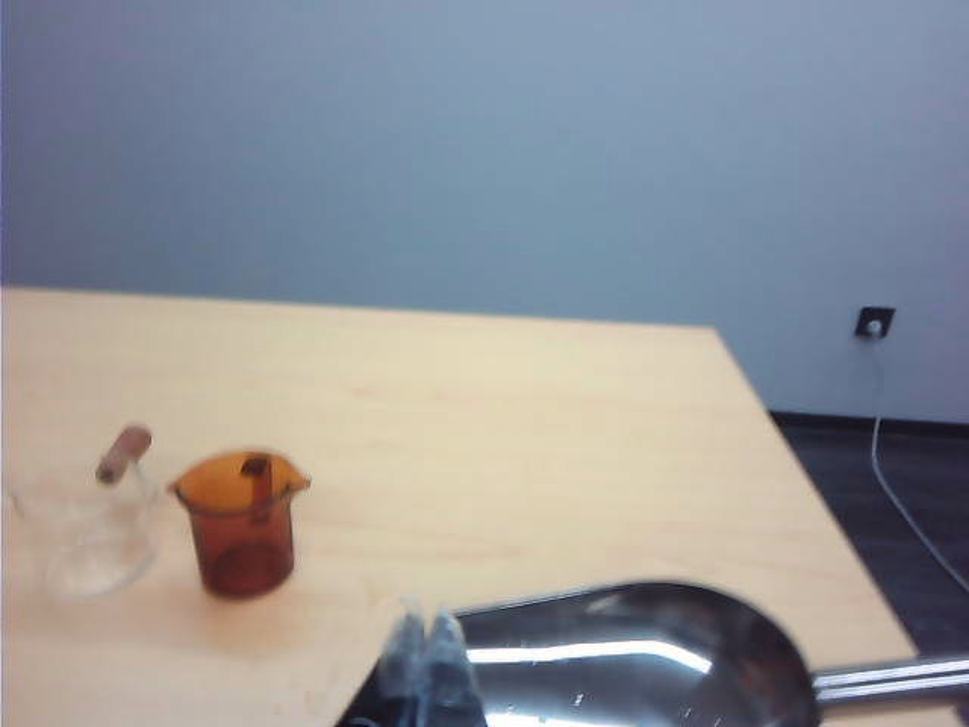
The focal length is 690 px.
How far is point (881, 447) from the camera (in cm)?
208.6
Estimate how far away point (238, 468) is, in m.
0.390
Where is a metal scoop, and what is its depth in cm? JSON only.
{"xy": [657, 655], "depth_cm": 32.2}
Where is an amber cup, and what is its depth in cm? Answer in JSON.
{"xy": [236, 492], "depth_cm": 38.7}
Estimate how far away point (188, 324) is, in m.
0.696
